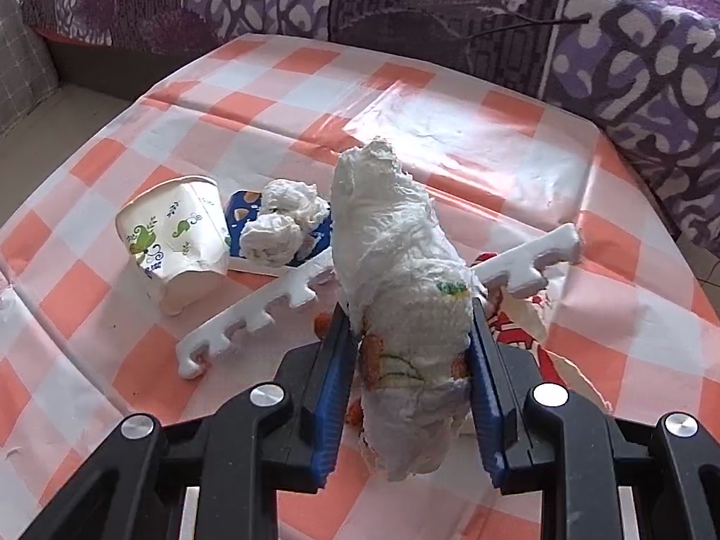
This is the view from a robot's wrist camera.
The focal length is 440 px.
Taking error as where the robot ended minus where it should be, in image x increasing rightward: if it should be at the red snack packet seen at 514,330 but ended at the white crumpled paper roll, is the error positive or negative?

negative

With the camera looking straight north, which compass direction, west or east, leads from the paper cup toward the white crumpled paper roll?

east

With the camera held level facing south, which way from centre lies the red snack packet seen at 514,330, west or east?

west

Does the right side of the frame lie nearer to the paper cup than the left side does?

no

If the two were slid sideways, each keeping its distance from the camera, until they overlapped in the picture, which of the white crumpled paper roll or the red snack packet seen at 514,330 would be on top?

the white crumpled paper roll

